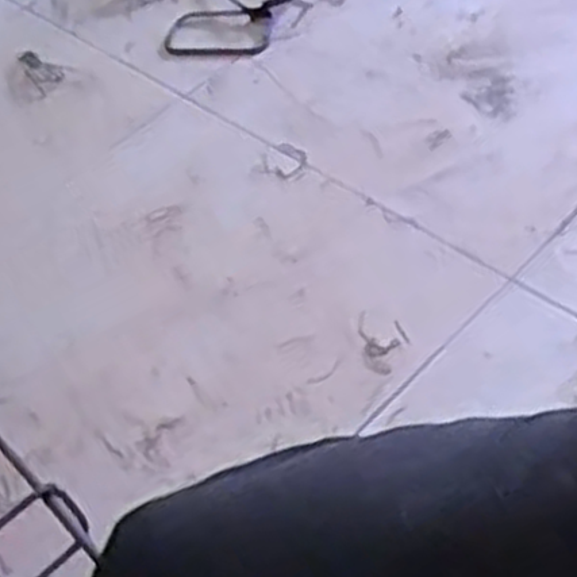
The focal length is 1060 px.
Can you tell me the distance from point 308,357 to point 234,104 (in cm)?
39.3

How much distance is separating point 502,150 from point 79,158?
1.516 feet

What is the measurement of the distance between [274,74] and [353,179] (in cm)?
21.5

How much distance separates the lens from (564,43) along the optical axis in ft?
4.003

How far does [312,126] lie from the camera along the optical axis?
119.9cm

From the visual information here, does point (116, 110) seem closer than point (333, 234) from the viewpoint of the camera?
No

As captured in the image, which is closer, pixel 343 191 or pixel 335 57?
pixel 343 191

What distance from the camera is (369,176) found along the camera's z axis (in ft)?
3.670

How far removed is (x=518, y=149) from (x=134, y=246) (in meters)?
0.416

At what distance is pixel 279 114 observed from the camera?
1.216 m

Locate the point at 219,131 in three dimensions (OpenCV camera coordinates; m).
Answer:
(-0.079, -0.179, 1.203)

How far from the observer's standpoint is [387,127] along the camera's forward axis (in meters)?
1.162

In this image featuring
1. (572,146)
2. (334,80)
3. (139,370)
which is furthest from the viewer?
(334,80)

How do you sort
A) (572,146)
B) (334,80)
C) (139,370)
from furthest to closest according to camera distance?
(334,80) → (572,146) → (139,370)

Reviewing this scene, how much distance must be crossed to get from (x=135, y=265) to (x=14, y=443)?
223mm

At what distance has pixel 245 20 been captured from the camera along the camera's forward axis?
4.377ft

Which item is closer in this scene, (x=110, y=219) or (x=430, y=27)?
(x=110, y=219)

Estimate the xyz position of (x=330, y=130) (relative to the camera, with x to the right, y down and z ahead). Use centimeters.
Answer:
(4.7, -18.0, 118.9)

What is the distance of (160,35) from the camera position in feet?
4.335

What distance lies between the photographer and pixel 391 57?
1254 millimetres

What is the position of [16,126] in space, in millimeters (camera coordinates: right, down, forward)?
(-313, -188, 1230)

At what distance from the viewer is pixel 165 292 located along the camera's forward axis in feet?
3.448

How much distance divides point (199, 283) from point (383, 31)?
443 mm
